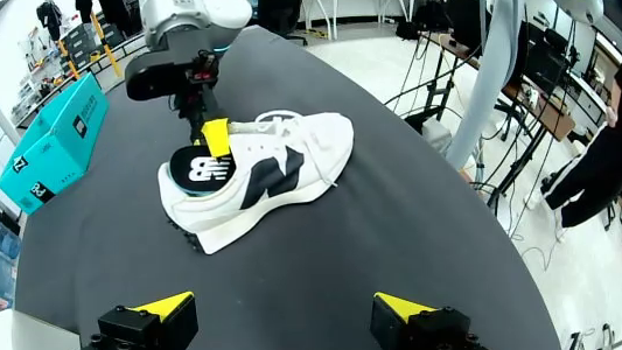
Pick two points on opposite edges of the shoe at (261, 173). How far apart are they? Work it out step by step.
Physical size ≈ 12.0 cm
Opposite edges: (234, 122), (278, 206)
Apparent size = sqrt((278 - 234)^2 + (206 - 122)^2) = 95 px
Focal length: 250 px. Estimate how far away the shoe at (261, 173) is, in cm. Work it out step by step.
Distance = focal length * physical size / apparent size = 250 * 12.0 / 95 = 31.6 cm
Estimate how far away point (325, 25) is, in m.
2.901
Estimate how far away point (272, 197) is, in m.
0.306
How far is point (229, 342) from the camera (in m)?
0.244
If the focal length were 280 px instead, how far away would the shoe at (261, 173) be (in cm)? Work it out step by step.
Distance = focal length * physical size / apparent size = 280 * 12.0 / 95 = 35.4 cm
